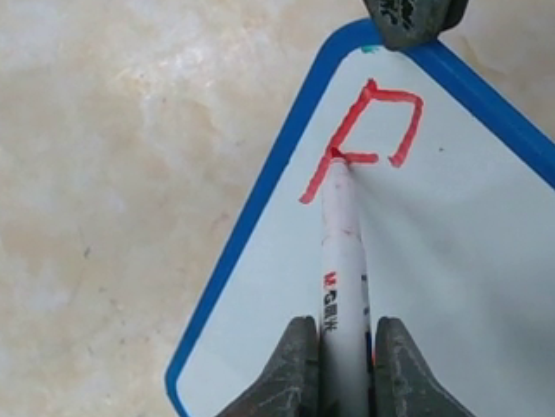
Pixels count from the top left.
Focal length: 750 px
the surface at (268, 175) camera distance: 0.202 m
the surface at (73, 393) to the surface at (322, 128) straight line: 0.218 m
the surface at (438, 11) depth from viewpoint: 0.141 m
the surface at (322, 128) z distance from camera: 0.181 m
